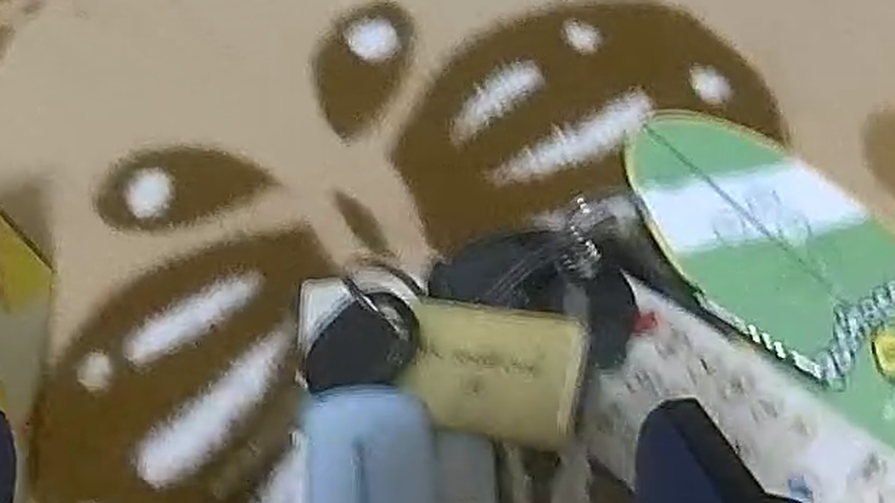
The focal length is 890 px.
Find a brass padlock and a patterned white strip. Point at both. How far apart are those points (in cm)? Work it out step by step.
Brass padlock: at (494, 357), depth: about 20.0 cm
Patterned white strip: at (829, 482), depth: about 16.1 cm
Offset across the image: about 7.3 cm
Depth offset = 20.0 - 16.1 = 3.9 cm
Total distance = sqrt(offset across the image^2 + depth offset^2) = sqrt(7.3^2 + 3.9^2) = 8.3 cm
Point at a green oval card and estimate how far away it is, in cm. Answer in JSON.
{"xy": [829, 295], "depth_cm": 19.4}
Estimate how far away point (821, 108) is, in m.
0.238
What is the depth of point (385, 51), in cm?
30.1
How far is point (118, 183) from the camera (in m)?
0.299
